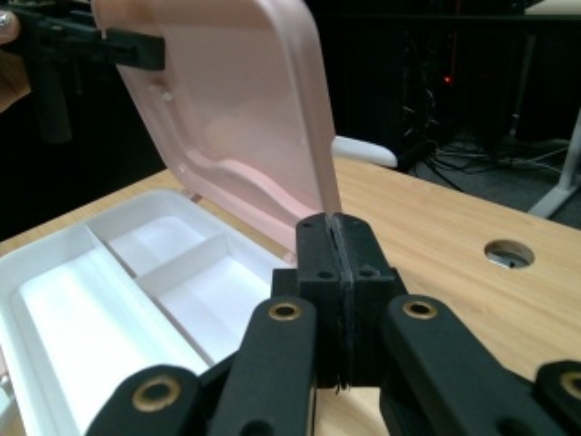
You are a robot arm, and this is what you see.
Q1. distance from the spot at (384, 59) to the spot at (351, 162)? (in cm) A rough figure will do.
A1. about 115 centimetres

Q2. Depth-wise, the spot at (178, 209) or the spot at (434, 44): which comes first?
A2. the spot at (178, 209)

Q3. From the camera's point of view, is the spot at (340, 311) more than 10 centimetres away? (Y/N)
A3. N

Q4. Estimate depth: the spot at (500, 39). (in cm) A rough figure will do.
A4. about 167 centimetres

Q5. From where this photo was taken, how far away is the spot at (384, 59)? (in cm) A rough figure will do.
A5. about 161 centimetres

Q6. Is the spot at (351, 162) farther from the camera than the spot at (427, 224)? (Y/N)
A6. Y

